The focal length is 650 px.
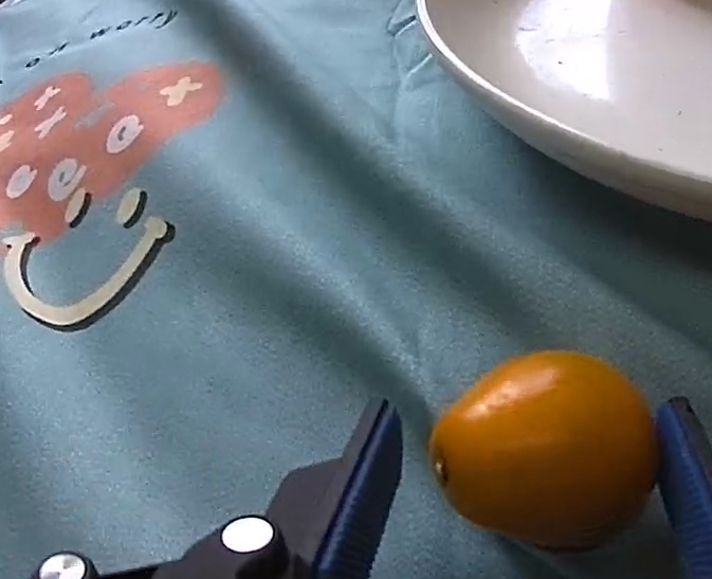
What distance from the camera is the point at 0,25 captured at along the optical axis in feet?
1.347

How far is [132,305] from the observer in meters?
0.191

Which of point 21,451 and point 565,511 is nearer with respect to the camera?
point 565,511

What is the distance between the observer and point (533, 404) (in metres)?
0.102

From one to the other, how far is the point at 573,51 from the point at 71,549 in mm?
221

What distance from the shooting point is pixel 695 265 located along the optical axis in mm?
145

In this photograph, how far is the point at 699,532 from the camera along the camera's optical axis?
0.264 ft

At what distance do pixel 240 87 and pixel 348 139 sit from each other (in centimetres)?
7.2

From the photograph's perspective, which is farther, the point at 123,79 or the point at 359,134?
the point at 123,79

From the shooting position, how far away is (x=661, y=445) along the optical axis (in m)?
0.102

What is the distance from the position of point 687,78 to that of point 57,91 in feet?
0.932

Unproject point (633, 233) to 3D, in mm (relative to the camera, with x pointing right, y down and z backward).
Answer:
(71, -14, -157)

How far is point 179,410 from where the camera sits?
16.3 centimetres

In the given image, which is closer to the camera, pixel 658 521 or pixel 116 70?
pixel 658 521

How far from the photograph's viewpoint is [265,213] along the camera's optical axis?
0.627ft

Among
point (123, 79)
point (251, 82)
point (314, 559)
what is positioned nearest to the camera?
point (314, 559)

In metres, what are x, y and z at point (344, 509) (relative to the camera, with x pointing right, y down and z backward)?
(-0.003, 0.032, -0.091)

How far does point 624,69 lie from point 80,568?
0.208 meters

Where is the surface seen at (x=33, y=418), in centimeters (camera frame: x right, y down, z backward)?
(-9.6, 3.7, -17.1)

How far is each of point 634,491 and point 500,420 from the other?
1.04 inches

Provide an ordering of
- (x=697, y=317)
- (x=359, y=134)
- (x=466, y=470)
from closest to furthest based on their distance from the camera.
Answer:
(x=466, y=470)
(x=697, y=317)
(x=359, y=134)

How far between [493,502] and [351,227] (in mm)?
96

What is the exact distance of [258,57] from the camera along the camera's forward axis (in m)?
0.235
